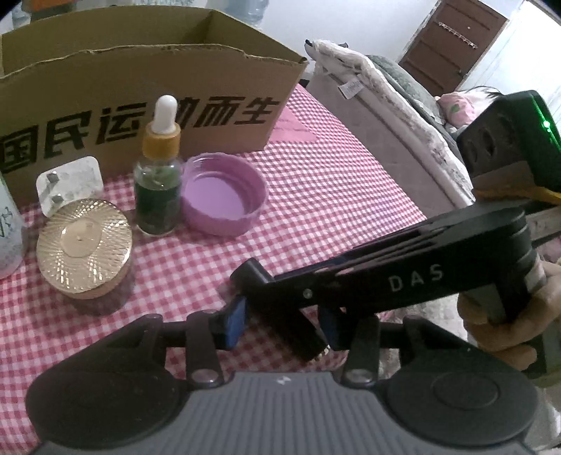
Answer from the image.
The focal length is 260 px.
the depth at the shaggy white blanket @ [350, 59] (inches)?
23.4 in
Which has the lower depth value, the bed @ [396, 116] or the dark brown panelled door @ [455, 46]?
The bed
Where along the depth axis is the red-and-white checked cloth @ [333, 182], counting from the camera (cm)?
29.3 cm
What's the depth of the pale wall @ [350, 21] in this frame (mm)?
1704 mm
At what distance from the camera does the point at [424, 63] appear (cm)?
216.0 cm
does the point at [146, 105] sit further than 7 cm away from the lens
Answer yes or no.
Yes
